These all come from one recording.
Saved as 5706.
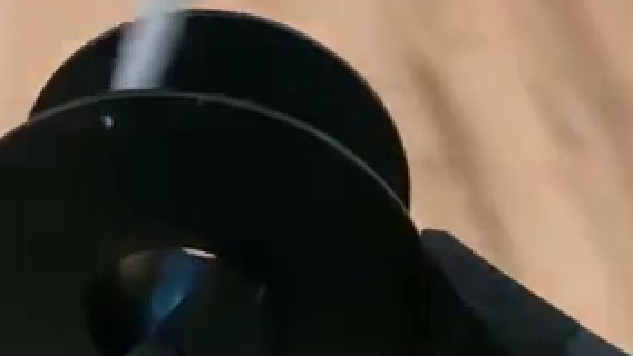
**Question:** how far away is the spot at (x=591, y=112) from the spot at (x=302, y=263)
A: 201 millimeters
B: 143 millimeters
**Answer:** A

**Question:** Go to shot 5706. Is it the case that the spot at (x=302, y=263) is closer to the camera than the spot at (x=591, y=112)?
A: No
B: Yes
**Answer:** B

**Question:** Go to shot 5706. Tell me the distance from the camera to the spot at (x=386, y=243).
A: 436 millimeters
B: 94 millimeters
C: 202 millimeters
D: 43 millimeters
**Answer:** B

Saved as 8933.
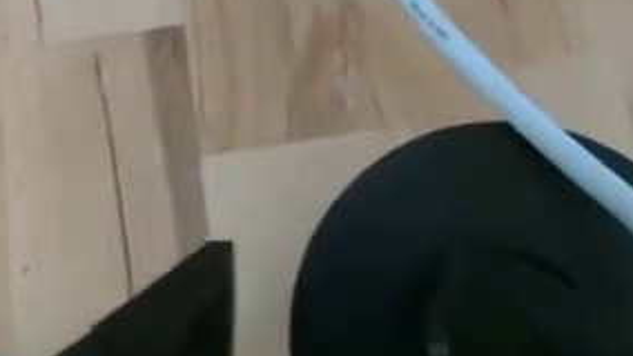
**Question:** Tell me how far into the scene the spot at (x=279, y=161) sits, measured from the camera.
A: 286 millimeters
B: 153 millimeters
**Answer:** B

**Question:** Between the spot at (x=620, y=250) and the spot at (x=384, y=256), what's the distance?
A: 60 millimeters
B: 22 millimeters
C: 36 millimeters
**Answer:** C

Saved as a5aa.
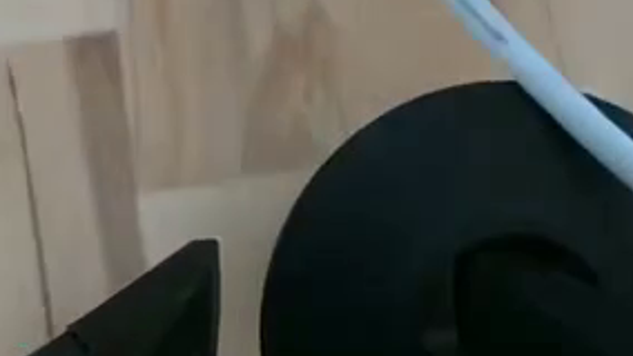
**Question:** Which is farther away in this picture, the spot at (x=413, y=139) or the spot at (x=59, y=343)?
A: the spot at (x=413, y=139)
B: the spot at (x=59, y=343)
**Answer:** A

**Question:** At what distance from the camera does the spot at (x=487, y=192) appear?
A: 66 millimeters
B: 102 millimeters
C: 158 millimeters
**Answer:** B

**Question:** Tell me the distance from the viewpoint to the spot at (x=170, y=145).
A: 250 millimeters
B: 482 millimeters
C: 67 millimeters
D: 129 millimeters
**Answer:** D

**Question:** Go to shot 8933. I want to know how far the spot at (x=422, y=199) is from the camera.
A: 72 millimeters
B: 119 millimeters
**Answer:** B

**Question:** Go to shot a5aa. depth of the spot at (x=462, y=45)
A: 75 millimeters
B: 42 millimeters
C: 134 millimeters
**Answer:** C

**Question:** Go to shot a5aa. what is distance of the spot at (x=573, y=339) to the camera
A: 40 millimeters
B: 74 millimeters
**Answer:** B

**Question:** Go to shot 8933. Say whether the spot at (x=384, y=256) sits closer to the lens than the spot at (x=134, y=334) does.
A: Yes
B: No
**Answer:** B

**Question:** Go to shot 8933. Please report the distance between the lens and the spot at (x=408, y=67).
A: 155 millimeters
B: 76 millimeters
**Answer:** A

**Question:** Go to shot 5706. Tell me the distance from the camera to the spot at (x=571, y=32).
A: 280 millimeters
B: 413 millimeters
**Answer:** A

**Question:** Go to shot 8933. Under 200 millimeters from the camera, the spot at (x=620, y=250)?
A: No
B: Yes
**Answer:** B

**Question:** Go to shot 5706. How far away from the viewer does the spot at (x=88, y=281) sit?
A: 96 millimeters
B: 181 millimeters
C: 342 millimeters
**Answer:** A

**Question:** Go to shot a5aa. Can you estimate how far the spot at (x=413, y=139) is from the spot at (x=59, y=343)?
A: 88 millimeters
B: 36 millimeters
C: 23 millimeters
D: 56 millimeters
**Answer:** D

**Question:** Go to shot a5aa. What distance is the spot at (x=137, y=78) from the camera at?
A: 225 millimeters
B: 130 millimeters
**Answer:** B

